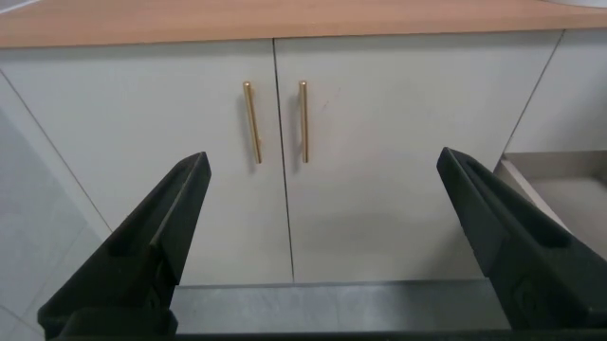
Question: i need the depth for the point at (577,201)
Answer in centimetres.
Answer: Approx. 65 cm

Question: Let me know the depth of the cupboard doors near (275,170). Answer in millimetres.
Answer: Approx. 536 mm

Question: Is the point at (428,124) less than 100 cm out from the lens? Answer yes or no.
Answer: Yes

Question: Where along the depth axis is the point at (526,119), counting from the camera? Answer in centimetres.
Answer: Approx. 49 cm

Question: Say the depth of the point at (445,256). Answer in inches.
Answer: Approx. 29 in

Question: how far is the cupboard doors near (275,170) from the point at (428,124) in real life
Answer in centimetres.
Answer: Approx. 26 cm

